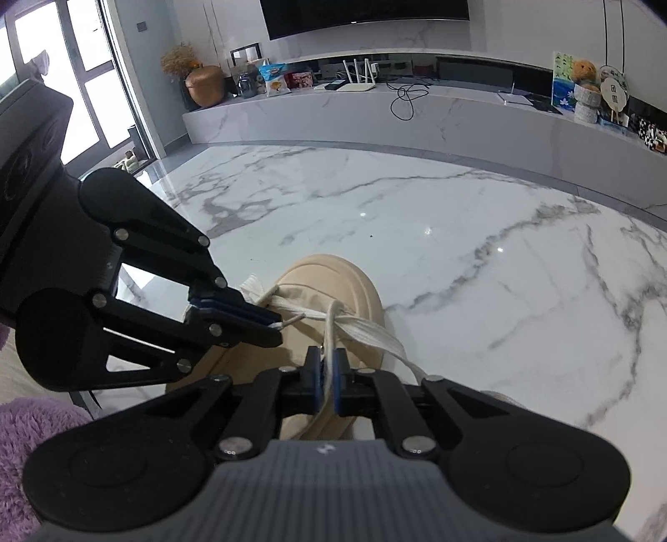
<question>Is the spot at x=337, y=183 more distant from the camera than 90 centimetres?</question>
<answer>No.</answer>
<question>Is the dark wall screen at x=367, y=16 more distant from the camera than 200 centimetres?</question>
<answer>No.</answer>
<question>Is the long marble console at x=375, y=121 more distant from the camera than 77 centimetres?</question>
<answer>Yes.</answer>
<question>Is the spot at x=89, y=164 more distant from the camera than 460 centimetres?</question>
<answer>No.</answer>
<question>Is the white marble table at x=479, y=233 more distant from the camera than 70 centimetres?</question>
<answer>No.</answer>
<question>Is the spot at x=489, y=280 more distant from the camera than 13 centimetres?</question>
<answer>Yes.</answer>
